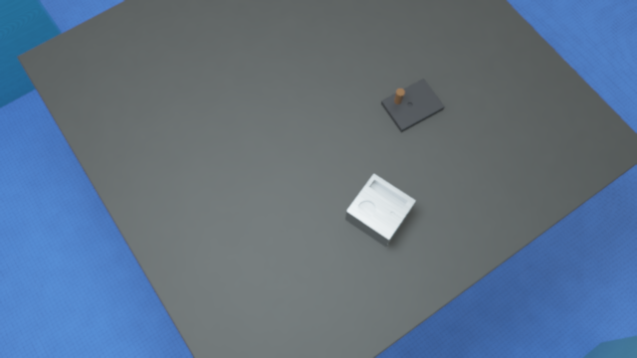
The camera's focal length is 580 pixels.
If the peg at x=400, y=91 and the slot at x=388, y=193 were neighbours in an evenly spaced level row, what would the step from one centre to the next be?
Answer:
19 centimetres.
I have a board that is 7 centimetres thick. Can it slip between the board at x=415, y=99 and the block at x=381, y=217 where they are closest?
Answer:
Yes.
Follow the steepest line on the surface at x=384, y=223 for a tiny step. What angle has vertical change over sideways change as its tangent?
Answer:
0 degrees.
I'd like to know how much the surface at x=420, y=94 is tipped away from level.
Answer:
0 degrees.
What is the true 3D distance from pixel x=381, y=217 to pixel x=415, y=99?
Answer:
25 centimetres.
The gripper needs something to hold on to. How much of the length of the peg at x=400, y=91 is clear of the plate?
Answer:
3 centimetres.
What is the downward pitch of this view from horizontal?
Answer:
69 degrees.
